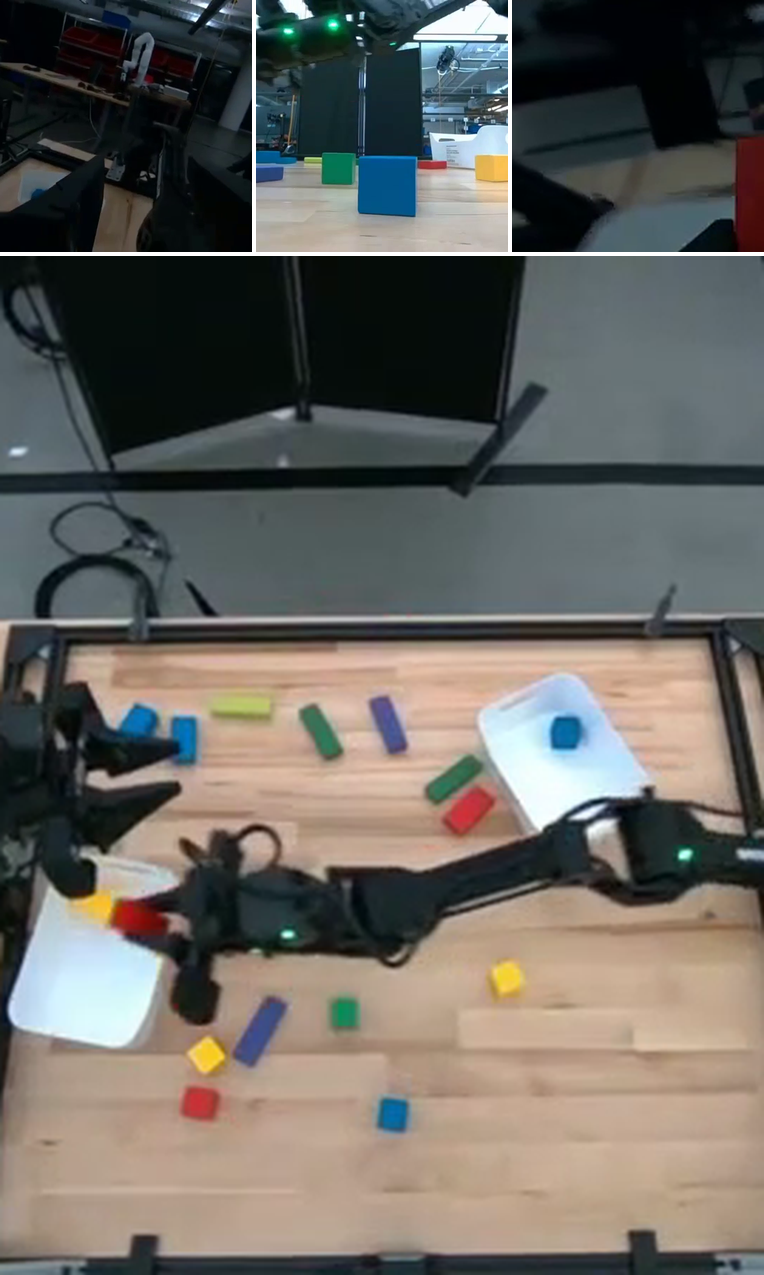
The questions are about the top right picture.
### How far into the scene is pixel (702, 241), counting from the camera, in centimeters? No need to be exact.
roughly 9 cm

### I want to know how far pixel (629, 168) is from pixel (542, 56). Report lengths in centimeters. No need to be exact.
roughly 27 cm

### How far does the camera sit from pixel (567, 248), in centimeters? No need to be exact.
roughly 35 cm

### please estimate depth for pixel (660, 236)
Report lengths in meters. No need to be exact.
roughly 0.25 m

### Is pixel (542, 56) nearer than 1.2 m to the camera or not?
yes

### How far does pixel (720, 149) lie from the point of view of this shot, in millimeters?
roughly 457 mm

